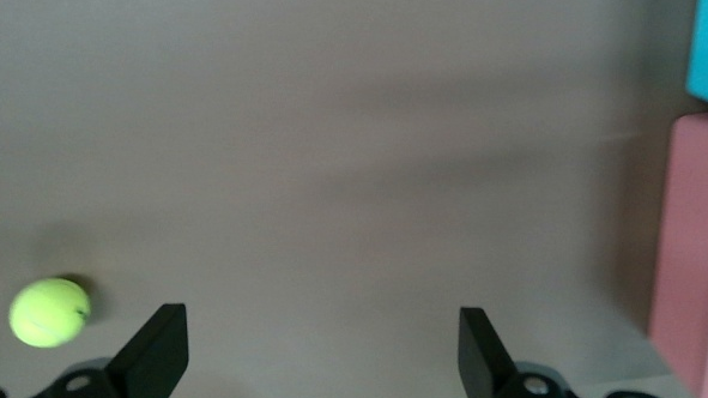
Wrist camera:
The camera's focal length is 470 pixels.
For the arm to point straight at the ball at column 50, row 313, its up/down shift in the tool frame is 127mm down.
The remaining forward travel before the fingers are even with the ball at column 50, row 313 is 259mm.
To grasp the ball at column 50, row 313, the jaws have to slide left.
